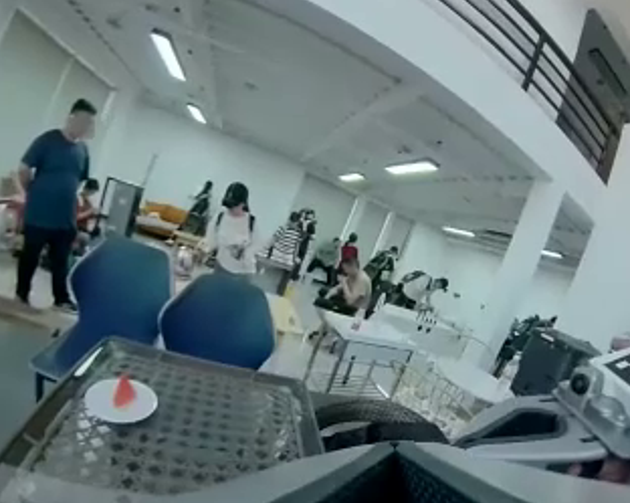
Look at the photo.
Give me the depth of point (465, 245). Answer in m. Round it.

5.43 m

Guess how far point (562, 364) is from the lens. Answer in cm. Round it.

178 cm

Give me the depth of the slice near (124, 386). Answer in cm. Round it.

60 cm

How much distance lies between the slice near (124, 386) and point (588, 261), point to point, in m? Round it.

3.82 m

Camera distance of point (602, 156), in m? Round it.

2.62 m

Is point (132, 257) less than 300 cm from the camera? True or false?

true

